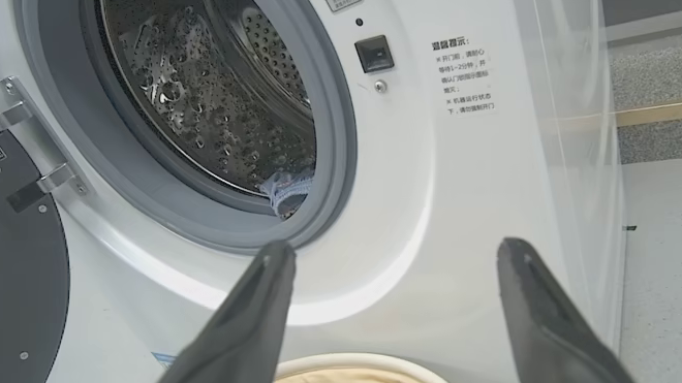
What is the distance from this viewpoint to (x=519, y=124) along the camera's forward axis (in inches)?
11.95

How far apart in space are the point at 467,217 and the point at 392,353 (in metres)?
0.202

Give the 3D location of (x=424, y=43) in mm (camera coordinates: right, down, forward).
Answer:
(50, -88, 300)

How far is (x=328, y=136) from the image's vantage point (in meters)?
0.394

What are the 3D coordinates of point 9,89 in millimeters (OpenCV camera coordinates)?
(-333, -103, 545)

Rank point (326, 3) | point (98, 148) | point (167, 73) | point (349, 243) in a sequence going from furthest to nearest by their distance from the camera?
point (167, 73)
point (98, 148)
point (349, 243)
point (326, 3)

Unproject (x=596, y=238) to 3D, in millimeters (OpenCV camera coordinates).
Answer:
(252, 48, 481)

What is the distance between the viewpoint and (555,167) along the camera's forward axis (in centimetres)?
33.1

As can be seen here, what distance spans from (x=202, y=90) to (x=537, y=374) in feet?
2.327

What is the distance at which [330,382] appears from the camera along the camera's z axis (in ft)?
1.720

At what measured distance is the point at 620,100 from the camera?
0.910m

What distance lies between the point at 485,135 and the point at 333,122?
0.395 ft

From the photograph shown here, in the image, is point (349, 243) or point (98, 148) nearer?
point (349, 243)

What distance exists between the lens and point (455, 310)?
1.395 ft

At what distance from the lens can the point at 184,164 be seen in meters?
0.605

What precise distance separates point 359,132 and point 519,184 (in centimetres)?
12.6

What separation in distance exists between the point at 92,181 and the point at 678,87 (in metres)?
0.958

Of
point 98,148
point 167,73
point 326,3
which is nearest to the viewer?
point 326,3

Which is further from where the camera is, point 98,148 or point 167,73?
point 167,73

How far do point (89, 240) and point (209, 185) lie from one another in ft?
0.551

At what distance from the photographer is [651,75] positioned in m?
0.937

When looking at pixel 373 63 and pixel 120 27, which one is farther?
pixel 120 27

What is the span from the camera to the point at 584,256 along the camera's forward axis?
1.352ft
